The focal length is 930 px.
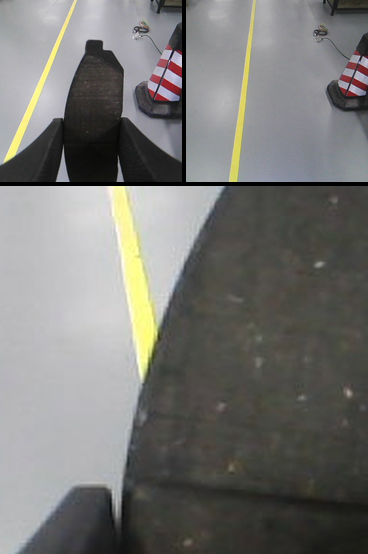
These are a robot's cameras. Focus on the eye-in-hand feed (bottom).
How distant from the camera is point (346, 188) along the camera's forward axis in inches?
5.55

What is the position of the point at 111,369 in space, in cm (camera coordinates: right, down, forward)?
(-16.1, -0.3, 208.7)

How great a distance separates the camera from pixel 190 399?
0.12 metres

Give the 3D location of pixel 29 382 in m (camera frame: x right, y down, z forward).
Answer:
(-0.337, 0.026, 2.087)

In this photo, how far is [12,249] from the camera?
2702 mm

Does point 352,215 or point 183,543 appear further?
point 352,215

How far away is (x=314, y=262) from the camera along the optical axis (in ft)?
0.45

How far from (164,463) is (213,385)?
0.01 metres

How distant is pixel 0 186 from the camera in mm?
3167

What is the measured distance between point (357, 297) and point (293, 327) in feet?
0.04

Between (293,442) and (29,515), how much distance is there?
5.345ft

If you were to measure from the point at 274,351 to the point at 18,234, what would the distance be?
2739 mm

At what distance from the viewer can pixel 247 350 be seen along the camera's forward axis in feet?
0.42

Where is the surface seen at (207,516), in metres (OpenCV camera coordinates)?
(0.003, 0.018, 0.118)

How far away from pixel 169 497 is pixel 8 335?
2.21 m

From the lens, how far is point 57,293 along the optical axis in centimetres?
243.6

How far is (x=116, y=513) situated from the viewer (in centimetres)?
12.0

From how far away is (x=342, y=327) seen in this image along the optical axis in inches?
5.29

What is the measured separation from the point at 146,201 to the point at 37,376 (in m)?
0.97
